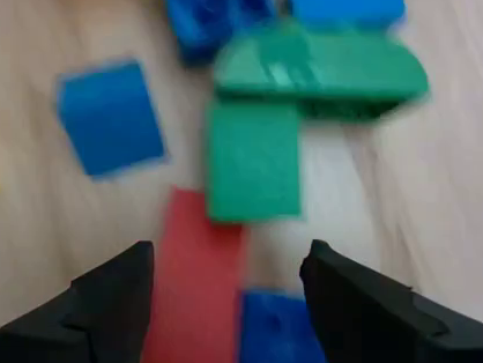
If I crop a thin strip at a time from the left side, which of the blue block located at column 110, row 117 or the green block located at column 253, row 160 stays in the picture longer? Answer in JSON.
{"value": "the green block"}
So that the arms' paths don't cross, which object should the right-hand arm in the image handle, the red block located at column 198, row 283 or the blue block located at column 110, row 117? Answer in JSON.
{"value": "the red block"}
